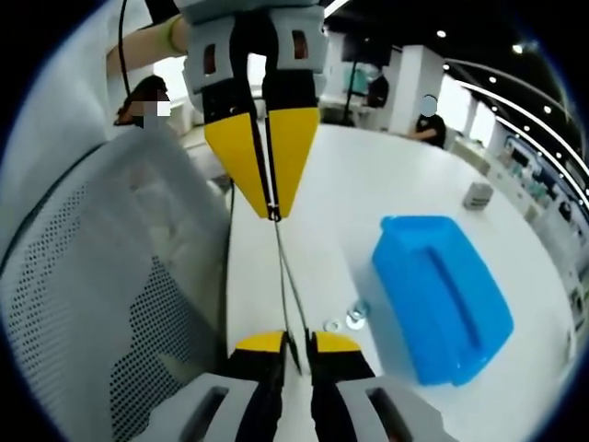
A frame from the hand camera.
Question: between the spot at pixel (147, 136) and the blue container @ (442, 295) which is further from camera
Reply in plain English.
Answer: My answer is the blue container @ (442, 295).

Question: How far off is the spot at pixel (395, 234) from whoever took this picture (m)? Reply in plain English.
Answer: About 0.161 metres.

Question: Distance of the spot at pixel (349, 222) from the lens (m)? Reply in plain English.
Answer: About 0.253 metres from the camera.

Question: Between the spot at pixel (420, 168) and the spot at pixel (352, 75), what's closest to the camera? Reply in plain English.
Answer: The spot at pixel (420, 168).

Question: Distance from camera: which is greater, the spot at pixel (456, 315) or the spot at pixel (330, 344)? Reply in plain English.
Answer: The spot at pixel (456, 315) is further.

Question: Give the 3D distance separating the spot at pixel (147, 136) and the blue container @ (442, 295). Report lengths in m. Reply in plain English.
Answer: Somewhere around 0.357 metres.

